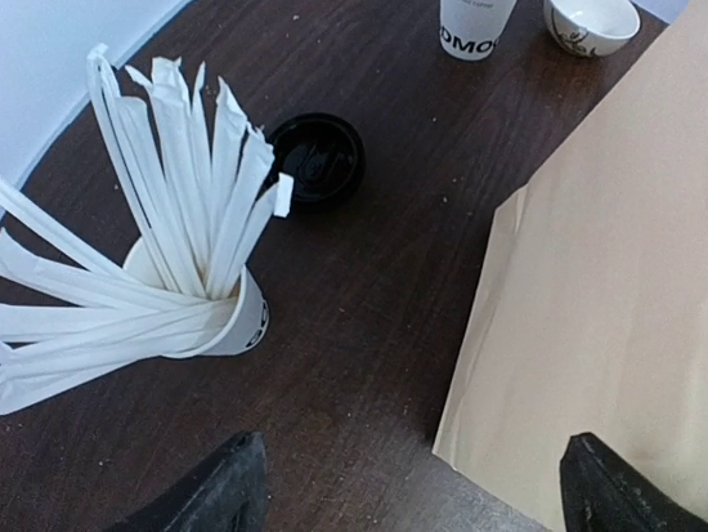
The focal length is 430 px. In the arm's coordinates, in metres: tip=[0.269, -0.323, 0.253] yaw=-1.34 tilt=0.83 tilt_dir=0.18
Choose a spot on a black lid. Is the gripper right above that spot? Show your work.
Black lid: at (317, 148)
Spot straight below the gripper: (398, 425)
Gap right in the picture ≈ -0.077 m
Gap up in the picture ≈ 0.229 m
Picture right, in the arm's axes = (cos(yaw), sin(yaw)) = (cos(-1.34), sin(-1.34)) = (0.229, -0.973)
Picture up, in the arm's axes = (-sin(yaw), cos(yaw)) = (0.973, 0.229)
Move = gap right * picture right + gap up * picture up = -0.077 * (0.229, -0.973) + 0.229 * (0.973, 0.229) = (0.205, 0.127) m
New position = tip + move = (0.269, -0.323) + (0.205, 0.127) = (0.474, -0.196) m
Length of the move = sqrt(0.205^2 + 0.127^2) = 0.241 m
Lined up (within 0.02 m)? 0.241 >= 0.02, so no
